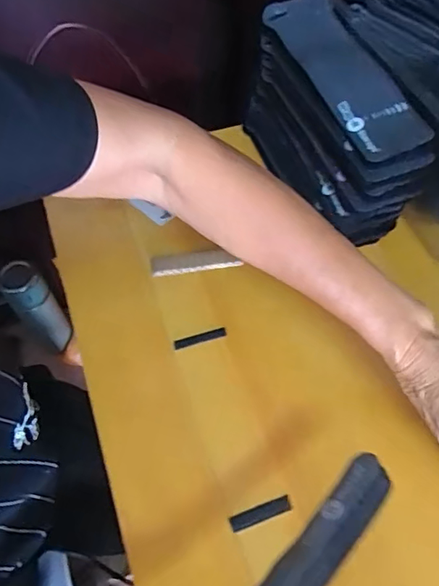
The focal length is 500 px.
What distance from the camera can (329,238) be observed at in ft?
1.120

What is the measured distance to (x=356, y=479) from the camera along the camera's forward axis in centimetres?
29.2

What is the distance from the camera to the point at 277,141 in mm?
522

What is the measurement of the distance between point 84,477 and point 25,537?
68 mm

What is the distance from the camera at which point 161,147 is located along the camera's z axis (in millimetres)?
301

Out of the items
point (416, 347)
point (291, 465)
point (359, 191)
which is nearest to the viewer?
point (416, 347)

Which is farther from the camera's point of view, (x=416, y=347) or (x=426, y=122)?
(x=426, y=122)

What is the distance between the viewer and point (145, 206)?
0.505m

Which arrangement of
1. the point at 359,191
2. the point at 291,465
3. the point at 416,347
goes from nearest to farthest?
the point at 416,347, the point at 291,465, the point at 359,191

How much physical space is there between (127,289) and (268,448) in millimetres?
200

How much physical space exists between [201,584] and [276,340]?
19.0 cm

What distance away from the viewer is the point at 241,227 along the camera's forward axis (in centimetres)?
32.8

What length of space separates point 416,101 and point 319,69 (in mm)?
87

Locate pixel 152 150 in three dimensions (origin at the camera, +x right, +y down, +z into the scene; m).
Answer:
(-0.040, -0.086, 0.298)

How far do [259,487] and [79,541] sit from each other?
0.682ft

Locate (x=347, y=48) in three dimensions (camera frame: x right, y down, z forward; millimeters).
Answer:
(118, -226, 448)

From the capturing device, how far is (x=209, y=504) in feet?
1.223

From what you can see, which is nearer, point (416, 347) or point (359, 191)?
point (416, 347)

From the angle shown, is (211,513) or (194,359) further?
(194,359)

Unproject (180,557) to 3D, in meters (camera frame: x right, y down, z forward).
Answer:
(-0.027, 0.182, 0.353)

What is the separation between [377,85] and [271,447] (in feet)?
1.025

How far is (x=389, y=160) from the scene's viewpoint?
1.273 feet

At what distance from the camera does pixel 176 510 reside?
37.1 cm
